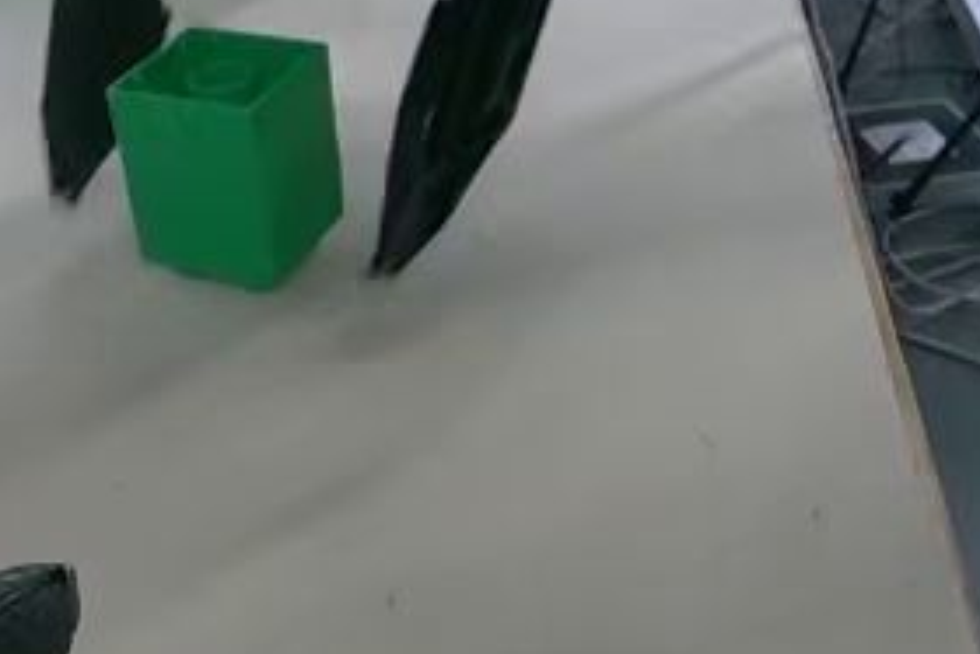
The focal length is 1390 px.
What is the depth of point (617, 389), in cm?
25.7
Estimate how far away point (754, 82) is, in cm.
35.2
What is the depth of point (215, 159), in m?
0.28
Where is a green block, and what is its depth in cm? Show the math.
Position in the image: (225, 138)
Endpoints: (214, 34), (242, 284)
Span in pixels = sqrt((242 - 214)**2 + (284 - 34)**2) = 252 px
Physical span ~ 5.4 cm
Depth = focal length * physical span / span in pixels = 1390 * 5.4 / 252 = 29.8 cm
